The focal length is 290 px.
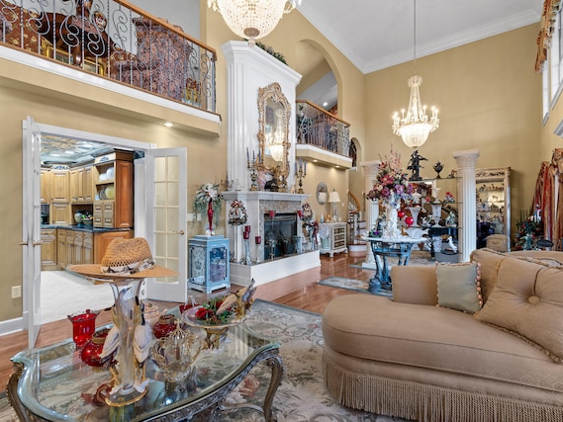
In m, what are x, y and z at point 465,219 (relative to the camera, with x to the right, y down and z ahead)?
(3.86, 0.19, 6.12)

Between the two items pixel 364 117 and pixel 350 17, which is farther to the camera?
pixel 364 117

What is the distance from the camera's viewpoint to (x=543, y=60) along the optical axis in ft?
20.3

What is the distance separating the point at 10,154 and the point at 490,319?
4.67 meters

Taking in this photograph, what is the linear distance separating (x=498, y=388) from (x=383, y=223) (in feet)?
11.3

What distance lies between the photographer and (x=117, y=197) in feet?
19.0

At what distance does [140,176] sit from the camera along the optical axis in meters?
5.49

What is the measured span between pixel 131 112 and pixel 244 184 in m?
2.24

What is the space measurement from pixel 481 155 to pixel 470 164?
8.98 feet

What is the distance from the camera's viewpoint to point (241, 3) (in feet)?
8.39

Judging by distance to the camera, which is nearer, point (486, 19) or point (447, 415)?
point (447, 415)

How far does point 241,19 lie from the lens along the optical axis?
2629 mm

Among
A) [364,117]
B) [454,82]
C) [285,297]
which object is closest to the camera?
[285,297]

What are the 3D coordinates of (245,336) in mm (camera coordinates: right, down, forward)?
(-232, 817, 1907)

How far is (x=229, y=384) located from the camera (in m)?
1.45

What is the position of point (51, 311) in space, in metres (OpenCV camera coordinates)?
(-3.01, 1.32, 3.86)

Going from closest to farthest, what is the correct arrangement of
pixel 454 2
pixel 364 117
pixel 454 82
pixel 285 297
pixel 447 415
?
pixel 447 415 < pixel 285 297 < pixel 454 2 < pixel 454 82 < pixel 364 117

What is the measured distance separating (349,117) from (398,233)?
5.69m

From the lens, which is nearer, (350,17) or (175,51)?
(175,51)

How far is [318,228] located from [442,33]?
678 cm

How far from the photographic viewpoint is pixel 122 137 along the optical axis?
411 cm

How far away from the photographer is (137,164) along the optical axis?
5470 mm

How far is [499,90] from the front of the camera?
7893mm
